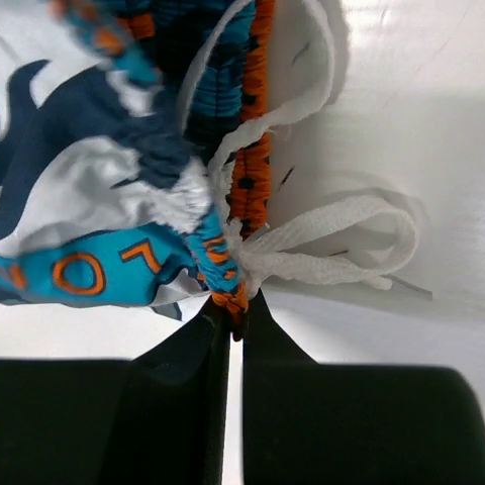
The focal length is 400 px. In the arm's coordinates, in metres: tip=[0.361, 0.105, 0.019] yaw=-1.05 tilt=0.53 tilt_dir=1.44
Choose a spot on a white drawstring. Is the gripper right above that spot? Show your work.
White drawstring: pixel (259, 255)
Going straight down, the gripper lands at: (248, 280)
Offset right in the picture: about 0.010 m
Offset up in the picture: about 0.022 m
Picture right, in the arm's axes = (cos(yaw), sin(yaw)) = (cos(-1.05), sin(-1.05)) = (0.498, -0.867)
Picture up, in the arm's axes = (-sin(yaw), cos(yaw)) = (0.867, 0.498)
Move = offset right * picture right + offset up * picture up = 0.010 * (0.498, -0.867) + 0.022 * (0.867, 0.498) = (0.024, 0.002) m
Target = tip + move = (0.361, 0.105) + (0.024, 0.002) = (0.385, 0.107) m
Length of the move = sqrt(0.024^2 + 0.002^2) = 0.024 m
Lined up (within 0.02 m)? 0.024 >= 0.02, so no
